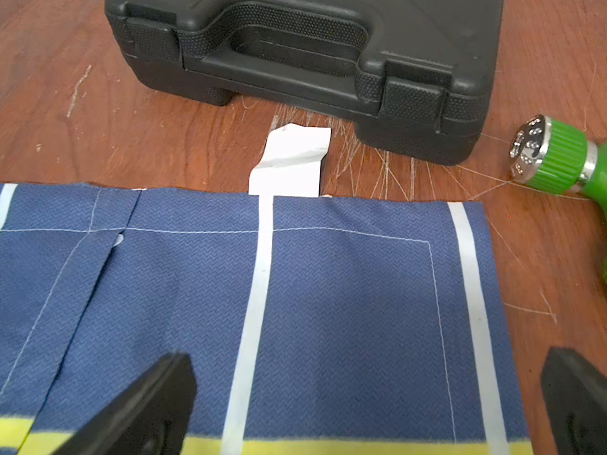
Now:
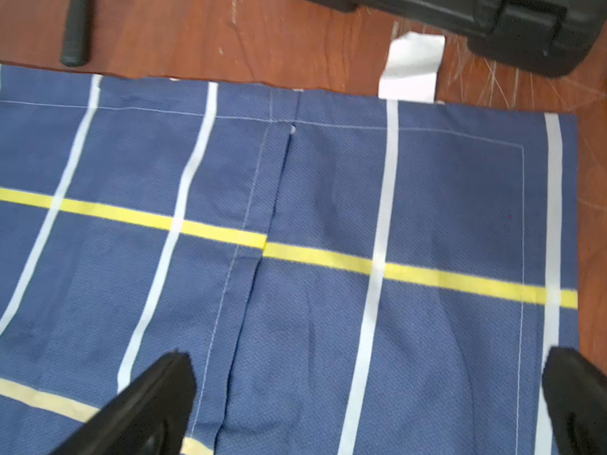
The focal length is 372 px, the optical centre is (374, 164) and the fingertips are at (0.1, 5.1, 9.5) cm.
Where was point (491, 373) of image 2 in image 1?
out of view
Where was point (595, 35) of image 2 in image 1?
[484, 108]
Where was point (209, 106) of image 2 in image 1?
out of view
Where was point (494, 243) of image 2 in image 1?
[407, 379]
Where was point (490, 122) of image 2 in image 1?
[387, 214]
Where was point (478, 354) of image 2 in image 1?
out of view
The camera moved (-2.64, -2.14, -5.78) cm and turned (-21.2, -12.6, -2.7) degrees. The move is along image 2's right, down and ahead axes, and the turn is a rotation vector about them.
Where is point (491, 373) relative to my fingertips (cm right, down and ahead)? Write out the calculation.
Same point in image 1: out of view, so can't triangulate
Estimated depth: about 21.2 cm
Right of the camera: about 6.7 cm
Down from the camera: about 11.2 cm
From the fingertips = (right, down, depth) - fingertips = (6.7, 11.2, 21.2) - (0.1, 5.1, 9.5) = (6.6, 6.1, 11.7) cm
Between the fingers? no
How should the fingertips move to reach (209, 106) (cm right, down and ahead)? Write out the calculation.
Same point in image 1: out of view, so can't triangulate
Estimated depth: about 29.1 cm
Right of the camera: about -12.9 cm
Down from the camera: about -4.2 cm
From the fingertips = (right, down, depth) - fingertips = (-12.9, -4.2, 29.1) - (0.1, 5.1, 9.5) = (-13.0, -9.3, 19.6) cm
Between the fingers? no
